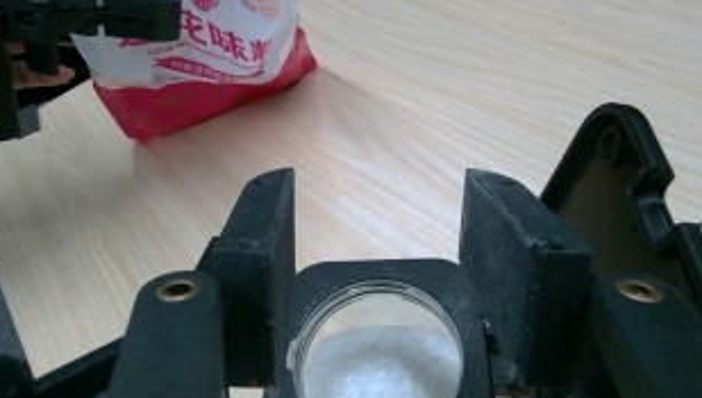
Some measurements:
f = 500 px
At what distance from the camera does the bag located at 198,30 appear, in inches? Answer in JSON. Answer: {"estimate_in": 11.5}
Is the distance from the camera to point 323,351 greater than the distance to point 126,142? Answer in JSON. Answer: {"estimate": false}
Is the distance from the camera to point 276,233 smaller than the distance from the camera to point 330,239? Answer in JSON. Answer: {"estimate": true}
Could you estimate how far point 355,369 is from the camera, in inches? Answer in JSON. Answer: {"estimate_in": 7.4}
